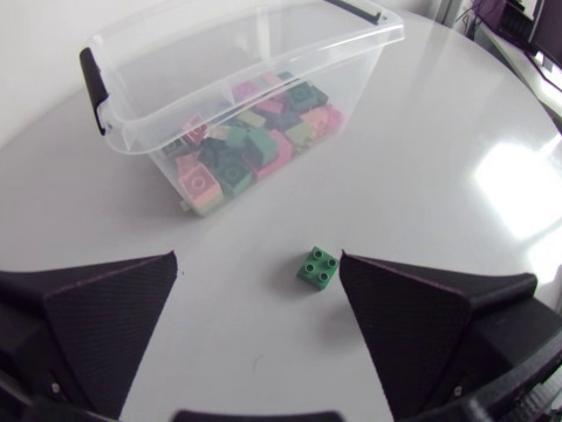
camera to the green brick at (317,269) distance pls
25.2 centimetres
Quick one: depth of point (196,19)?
23.1 centimetres
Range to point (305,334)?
24.2 centimetres
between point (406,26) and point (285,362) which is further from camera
point (406,26)
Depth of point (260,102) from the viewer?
18.3 centimetres
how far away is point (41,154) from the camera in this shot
31.8 centimetres
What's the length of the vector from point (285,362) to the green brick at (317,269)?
9.9 centimetres
